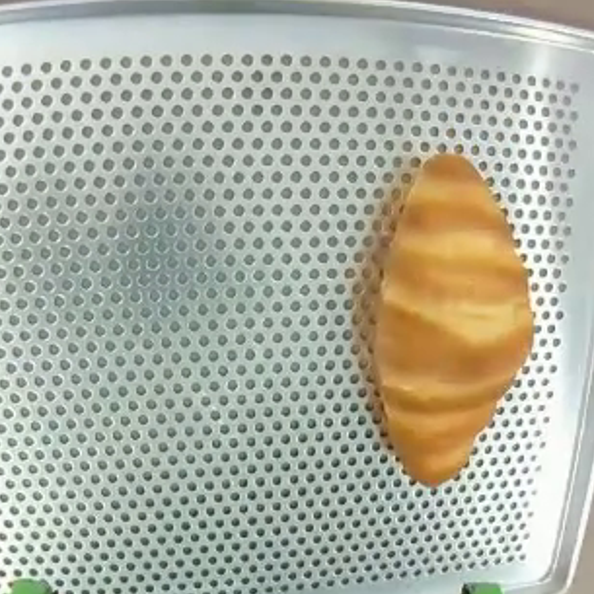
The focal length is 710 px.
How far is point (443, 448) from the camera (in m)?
0.30
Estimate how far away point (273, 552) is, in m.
0.35
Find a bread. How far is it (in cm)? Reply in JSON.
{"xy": [452, 347], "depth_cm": 27.2}
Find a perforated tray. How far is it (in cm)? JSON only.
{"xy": [63, 234], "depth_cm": 28.0}
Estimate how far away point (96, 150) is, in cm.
27.3
